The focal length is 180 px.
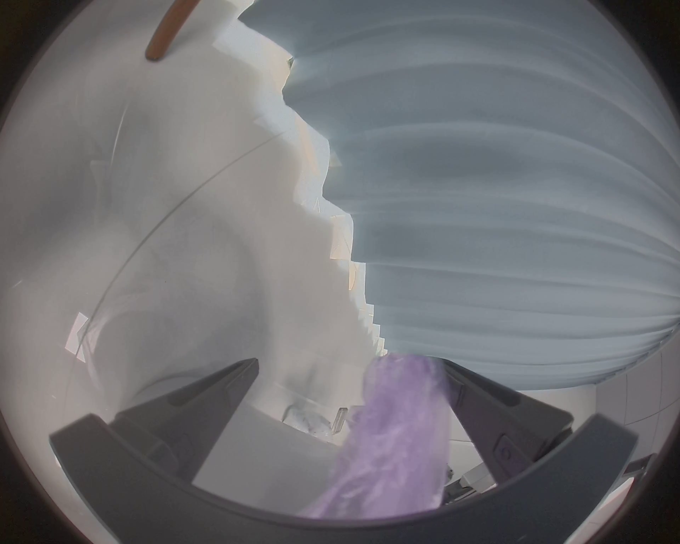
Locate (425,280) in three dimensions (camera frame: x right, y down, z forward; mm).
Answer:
(267, 24, 540)

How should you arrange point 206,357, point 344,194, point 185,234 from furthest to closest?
point 344,194, point 206,357, point 185,234

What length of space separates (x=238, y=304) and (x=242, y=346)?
0.072 m

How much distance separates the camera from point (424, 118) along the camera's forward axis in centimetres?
23.4

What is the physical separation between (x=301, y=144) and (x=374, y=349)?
99.1cm

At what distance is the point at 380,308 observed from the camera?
0.723 meters

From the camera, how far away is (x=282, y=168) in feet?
1.021

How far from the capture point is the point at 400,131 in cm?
25.8

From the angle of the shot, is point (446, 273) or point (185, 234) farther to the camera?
point (446, 273)

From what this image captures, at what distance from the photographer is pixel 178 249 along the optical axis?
17.1 centimetres

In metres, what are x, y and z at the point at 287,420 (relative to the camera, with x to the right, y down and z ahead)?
(-0.114, 0.321, 0.326)

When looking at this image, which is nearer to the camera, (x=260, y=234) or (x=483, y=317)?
(x=260, y=234)

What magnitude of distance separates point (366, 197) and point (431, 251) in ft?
0.679

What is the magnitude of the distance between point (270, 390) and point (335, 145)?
0.526 metres

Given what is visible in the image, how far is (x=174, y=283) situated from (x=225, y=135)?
0.694 ft

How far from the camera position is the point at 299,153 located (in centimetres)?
34.3

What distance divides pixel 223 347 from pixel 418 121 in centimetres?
47.8

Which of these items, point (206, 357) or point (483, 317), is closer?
point (206, 357)

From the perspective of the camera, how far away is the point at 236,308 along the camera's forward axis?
0.839 ft

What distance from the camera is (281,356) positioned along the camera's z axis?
35.0 centimetres

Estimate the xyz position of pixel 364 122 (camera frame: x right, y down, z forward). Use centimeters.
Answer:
(4.5, -27.7, 27.8)

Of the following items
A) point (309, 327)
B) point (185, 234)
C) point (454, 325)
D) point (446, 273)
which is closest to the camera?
point (185, 234)

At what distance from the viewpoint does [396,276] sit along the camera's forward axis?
23.06 inches
